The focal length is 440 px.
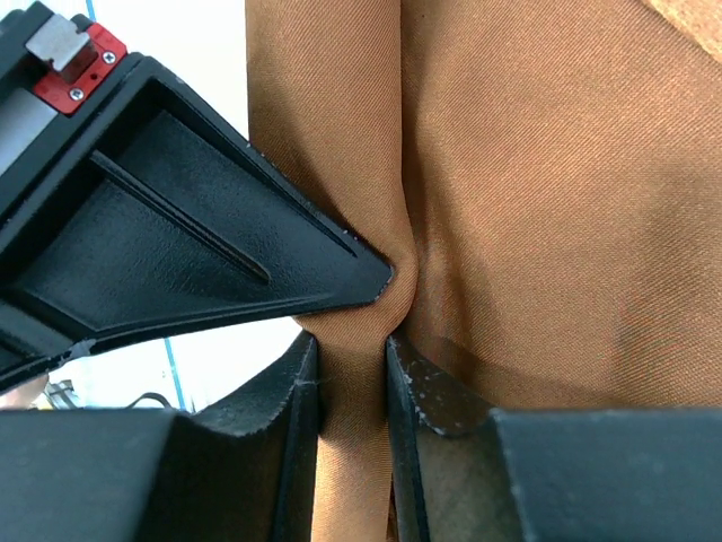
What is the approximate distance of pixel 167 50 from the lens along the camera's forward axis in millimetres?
228

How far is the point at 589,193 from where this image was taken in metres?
0.095

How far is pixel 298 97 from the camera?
0.113m

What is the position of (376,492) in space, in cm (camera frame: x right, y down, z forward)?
(0.5, 6.9, 13.6)

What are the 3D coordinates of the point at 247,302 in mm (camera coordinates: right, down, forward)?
(-29, 8, 114)

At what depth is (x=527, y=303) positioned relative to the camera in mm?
112

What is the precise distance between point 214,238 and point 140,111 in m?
0.033

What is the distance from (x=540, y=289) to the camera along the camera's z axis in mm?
109

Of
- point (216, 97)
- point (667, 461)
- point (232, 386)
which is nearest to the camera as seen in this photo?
point (667, 461)

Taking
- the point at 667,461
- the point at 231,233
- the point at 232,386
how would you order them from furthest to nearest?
the point at 232,386 > the point at 231,233 > the point at 667,461

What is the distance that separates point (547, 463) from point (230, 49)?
0.201m

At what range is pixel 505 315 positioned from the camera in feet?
0.385

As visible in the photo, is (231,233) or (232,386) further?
(232,386)

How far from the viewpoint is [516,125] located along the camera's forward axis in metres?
0.106

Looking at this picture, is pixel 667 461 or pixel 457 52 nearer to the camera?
pixel 667 461

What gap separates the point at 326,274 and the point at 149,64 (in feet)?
0.208

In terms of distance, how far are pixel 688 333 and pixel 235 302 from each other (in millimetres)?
102

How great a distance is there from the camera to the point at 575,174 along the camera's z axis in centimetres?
9.7

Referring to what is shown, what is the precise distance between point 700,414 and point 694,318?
0.068m

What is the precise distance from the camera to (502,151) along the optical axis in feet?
0.360

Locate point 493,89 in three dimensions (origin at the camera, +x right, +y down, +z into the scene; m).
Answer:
(0.033, -0.045, 0.108)

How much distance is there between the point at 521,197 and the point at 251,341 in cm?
16.5

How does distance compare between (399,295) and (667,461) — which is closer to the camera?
(667,461)
